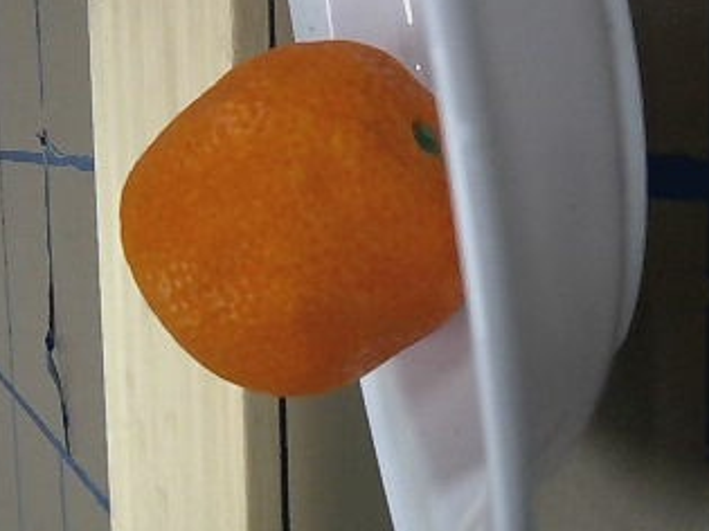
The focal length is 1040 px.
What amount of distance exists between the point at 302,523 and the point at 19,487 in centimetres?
71.6

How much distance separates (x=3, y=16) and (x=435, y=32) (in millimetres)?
916

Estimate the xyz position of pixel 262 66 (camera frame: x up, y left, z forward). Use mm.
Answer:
(37, 17, 196)

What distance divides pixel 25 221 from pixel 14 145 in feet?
0.25

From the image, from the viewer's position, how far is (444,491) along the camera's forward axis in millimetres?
193

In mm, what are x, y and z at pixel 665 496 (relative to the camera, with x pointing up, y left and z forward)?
(-50, -68, 224)

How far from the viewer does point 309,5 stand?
0.785ft

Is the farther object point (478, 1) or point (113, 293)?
point (113, 293)

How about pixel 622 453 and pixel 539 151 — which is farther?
pixel 622 453

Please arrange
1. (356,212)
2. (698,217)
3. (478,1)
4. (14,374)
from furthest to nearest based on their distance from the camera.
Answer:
1. (14,374)
2. (698,217)
3. (356,212)
4. (478,1)

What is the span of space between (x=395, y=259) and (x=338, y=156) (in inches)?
0.83

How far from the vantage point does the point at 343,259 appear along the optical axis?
7.02 inches

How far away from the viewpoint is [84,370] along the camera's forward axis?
752 mm

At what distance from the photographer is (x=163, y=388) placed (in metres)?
0.52

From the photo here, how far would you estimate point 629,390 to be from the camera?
0.764ft

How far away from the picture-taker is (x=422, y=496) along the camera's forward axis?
19.8 centimetres

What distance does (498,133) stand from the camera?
4.70 inches

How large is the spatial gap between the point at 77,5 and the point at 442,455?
22.55 inches

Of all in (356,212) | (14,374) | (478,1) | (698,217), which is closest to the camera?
(478,1)

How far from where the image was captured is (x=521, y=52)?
4.91 inches

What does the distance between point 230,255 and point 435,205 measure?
37 millimetres

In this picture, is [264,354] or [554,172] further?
[264,354]

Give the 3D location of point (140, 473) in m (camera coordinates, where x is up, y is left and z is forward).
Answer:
(-0.111, 0.114, 0.568)
